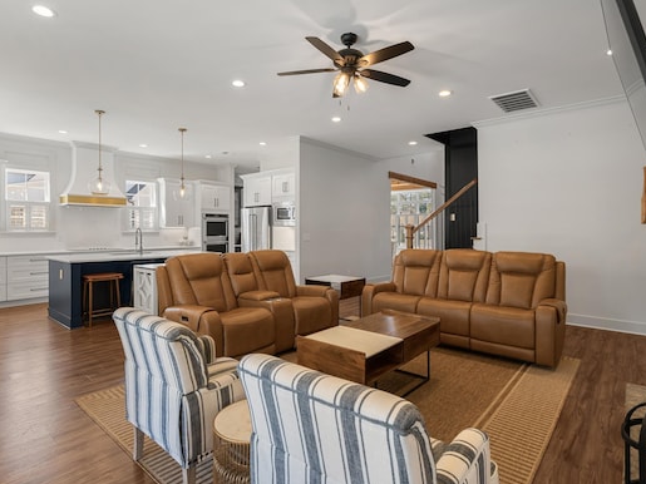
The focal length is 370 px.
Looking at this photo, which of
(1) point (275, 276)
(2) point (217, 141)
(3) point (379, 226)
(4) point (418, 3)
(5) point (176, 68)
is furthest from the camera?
(3) point (379, 226)

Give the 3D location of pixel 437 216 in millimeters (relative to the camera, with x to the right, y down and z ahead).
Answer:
(2009, -455, 6598)

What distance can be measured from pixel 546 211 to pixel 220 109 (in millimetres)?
4639

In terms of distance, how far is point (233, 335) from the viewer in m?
3.26

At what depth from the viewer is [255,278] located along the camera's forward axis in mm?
4206

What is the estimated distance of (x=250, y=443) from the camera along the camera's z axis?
1340 millimetres

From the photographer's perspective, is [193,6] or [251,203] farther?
[251,203]

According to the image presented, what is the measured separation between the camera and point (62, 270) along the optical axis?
16.7 feet

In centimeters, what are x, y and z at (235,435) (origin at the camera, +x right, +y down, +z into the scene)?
(-35, 77, 149)

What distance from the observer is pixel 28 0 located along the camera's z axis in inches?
101

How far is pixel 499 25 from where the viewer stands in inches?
115

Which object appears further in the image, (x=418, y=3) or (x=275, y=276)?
(x=275, y=276)

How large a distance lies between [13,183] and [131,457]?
21.4 feet

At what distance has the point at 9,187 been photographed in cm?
641

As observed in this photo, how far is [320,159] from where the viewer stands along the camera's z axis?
22.4 feet

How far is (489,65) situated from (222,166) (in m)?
7.05

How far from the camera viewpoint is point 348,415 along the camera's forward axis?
0.91 metres

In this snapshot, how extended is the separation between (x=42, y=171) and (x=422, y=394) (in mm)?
7457

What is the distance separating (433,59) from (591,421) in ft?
10.4

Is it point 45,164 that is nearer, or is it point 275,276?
point 275,276

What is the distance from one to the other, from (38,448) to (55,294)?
3.72 metres

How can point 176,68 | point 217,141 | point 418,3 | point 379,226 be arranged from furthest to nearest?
1. point 379,226
2. point 217,141
3. point 176,68
4. point 418,3

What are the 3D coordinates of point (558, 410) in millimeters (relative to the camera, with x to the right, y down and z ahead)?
(1650, 1180, 2646)
